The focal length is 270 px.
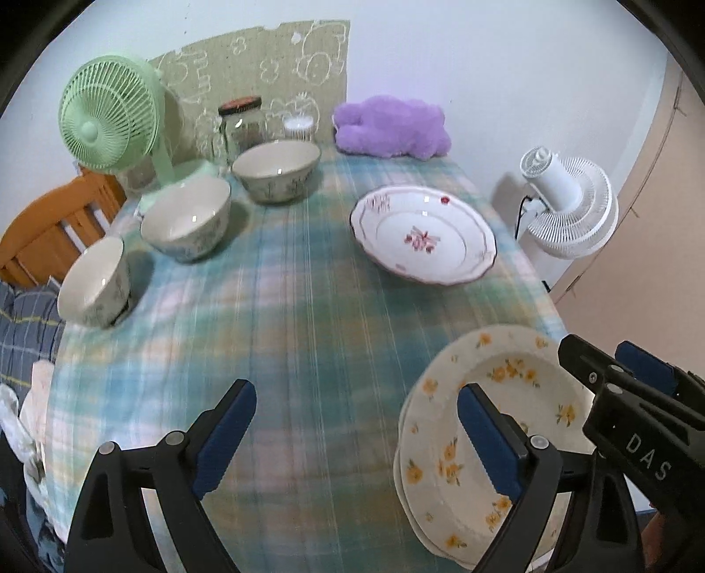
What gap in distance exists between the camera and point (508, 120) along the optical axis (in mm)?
466

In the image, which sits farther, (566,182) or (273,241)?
(566,182)

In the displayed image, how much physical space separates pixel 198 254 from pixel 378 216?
0.227 m

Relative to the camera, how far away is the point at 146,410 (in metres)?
0.195

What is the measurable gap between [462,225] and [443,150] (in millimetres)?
243

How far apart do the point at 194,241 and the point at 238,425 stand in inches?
9.21

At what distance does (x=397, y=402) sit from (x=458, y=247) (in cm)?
20.7

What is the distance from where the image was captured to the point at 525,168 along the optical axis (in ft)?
1.502

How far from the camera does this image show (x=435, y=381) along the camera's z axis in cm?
18.7

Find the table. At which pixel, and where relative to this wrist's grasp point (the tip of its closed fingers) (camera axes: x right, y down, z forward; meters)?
[286, 309], offset (-0.069, -0.033, 0.137)

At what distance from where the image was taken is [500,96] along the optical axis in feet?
1.351

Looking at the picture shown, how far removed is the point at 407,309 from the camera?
27.2 cm

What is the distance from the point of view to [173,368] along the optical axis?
22.3 cm

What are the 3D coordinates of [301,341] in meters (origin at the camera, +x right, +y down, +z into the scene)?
(-0.050, 0.032, 0.248)

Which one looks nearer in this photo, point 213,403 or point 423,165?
point 213,403

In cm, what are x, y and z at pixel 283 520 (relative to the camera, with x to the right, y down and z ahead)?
(-5.7, 16.8, 16.0)

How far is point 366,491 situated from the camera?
178 mm

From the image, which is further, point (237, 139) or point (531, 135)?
point (531, 135)

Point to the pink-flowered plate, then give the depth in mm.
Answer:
[422,233], 328 mm
